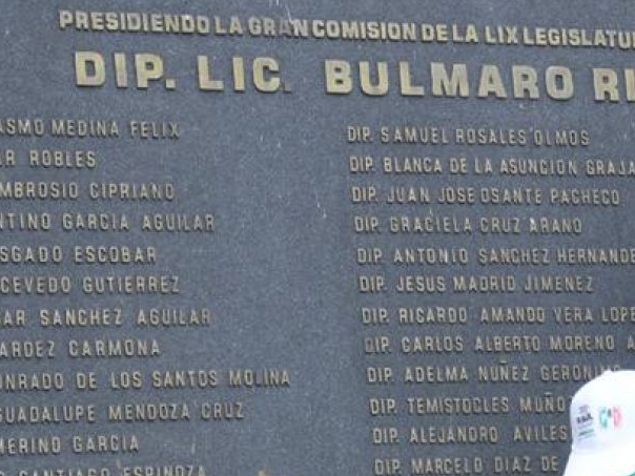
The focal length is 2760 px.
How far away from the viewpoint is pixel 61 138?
647cm

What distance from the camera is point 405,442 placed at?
21.4 feet

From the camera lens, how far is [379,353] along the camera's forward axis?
6.55 m

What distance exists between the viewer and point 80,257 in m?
6.41

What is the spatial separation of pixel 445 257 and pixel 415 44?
540 millimetres

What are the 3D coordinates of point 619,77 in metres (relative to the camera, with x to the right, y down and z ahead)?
(0.76, -0.41, 6.92)

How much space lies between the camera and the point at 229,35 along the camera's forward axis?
6.65 meters

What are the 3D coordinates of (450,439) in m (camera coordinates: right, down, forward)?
(0.32, 0.48, 6.56)

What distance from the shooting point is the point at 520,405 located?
663 cm

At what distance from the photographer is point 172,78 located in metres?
6.57

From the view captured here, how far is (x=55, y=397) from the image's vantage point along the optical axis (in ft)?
20.8

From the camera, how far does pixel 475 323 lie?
665 centimetres

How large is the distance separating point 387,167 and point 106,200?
2.28 ft

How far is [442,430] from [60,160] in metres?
1.10

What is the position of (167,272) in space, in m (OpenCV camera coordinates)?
(-0.35, 0.08, 6.46)

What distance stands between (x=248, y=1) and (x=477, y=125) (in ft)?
2.08

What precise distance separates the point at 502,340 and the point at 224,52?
0.96 metres

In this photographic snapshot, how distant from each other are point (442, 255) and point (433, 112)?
36 cm
